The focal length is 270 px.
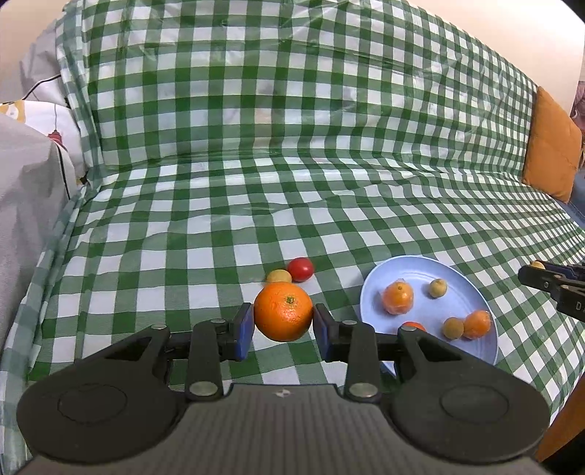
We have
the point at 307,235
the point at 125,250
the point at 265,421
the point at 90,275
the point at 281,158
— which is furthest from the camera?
the point at 281,158

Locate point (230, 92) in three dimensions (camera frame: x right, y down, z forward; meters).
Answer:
(-0.102, -0.284, 0.447)

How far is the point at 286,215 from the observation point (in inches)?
16.12

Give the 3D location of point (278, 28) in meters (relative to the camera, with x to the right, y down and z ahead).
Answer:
(-0.013, -0.408, 0.397)

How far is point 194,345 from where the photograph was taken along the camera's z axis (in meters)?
0.080

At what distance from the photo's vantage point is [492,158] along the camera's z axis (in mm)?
690

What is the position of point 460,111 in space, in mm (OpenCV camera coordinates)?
(492, -370, 579)

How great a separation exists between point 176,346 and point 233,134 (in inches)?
18.95

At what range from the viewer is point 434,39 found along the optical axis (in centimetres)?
46.5

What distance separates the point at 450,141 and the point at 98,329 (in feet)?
2.821

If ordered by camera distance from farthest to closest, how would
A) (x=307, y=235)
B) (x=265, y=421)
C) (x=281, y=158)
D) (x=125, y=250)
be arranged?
(x=281, y=158)
(x=307, y=235)
(x=125, y=250)
(x=265, y=421)

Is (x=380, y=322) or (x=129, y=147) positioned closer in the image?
(x=380, y=322)

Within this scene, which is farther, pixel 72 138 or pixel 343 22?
pixel 343 22

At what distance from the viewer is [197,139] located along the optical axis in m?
0.477

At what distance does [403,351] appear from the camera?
0.080m

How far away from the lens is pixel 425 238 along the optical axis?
1.369 feet

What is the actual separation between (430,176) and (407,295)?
0.405m

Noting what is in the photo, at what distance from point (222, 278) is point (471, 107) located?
0.799 m

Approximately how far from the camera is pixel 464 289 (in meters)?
0.322

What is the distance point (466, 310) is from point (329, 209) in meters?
0.267

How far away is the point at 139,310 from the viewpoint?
264 mm

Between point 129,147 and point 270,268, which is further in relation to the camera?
point 129,147

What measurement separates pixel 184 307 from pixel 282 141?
0.391 meters
